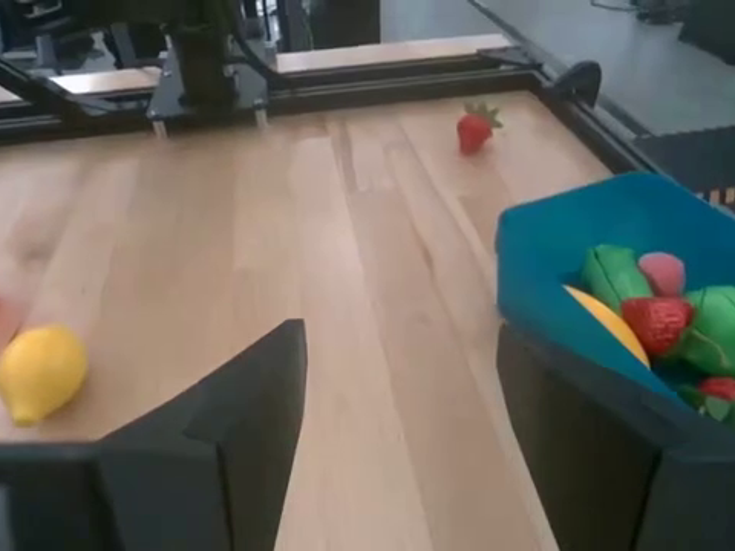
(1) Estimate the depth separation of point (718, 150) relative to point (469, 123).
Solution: Something like 156.5 cm.
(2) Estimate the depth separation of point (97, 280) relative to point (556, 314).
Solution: Something like 9.7 cm.
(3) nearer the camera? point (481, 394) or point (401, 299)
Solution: I'd say point (481, 394).
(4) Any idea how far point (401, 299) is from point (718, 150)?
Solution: 226.3 cm or so.
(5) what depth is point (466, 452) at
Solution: About 26.2 cm from the camera.
